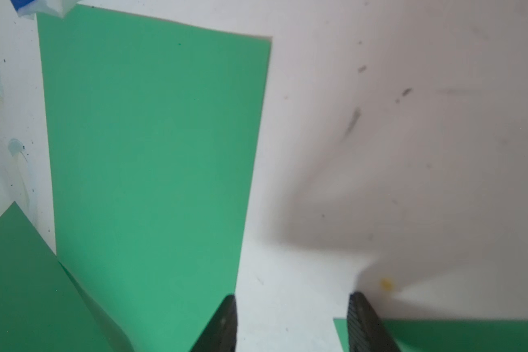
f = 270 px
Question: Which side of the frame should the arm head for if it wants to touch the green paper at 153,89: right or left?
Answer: left

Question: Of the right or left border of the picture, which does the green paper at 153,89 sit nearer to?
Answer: left

